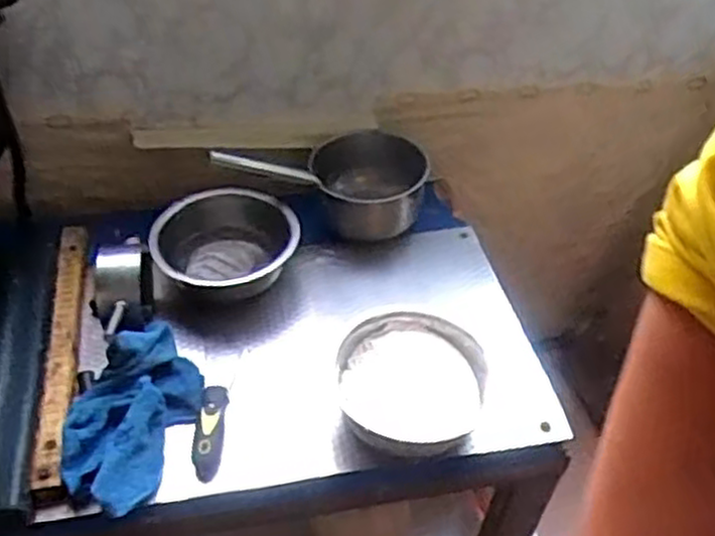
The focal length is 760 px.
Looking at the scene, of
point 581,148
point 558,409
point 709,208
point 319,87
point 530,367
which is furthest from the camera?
point 581,148

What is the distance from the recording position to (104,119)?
1041 millimetres

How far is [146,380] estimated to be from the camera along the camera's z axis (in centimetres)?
80.8

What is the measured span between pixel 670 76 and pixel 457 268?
491mm

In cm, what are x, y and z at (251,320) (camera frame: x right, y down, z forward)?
(-13.5, 6.7, 96.1)

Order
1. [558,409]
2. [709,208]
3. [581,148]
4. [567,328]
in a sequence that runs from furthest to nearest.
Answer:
[567,328] → [581,148] → [558,409] → [709,208]

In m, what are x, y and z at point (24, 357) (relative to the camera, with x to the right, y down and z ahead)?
(-0.365, 0.098, 0.833)

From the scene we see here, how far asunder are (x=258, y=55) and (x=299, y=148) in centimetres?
14.4

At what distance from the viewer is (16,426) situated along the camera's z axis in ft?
2.520

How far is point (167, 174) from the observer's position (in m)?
1.111

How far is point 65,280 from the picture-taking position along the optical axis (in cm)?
93.0

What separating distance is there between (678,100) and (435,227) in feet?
1.639

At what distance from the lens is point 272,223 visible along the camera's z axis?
3.353 feet

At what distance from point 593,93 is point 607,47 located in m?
0.069

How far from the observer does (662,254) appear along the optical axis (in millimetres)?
308

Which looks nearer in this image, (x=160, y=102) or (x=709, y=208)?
(x=709, y=208)

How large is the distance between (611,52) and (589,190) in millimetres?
244

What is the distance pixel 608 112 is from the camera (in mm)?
1195

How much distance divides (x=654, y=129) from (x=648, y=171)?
80 mm

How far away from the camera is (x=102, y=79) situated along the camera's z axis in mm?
1013

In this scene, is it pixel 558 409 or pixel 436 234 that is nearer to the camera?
pixel 558 409

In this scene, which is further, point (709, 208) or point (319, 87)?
point (319, 87)

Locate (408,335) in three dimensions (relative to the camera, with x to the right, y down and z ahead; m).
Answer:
(0.058, 0.076, 0.858)
